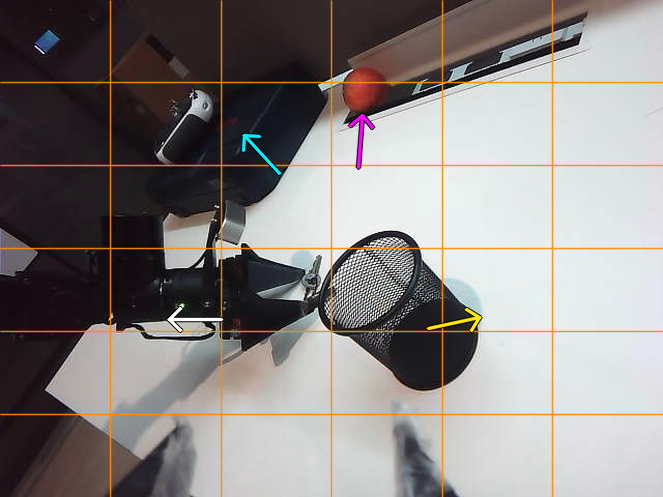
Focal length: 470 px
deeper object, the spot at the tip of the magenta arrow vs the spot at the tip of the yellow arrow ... The spot at the tip of the magenta arrow
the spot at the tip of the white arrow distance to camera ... 49.8 cm
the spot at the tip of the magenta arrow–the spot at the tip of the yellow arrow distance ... 46.9 cm
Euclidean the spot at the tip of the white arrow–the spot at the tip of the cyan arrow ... 39.0 cm
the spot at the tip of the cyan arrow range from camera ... 78.6 cm
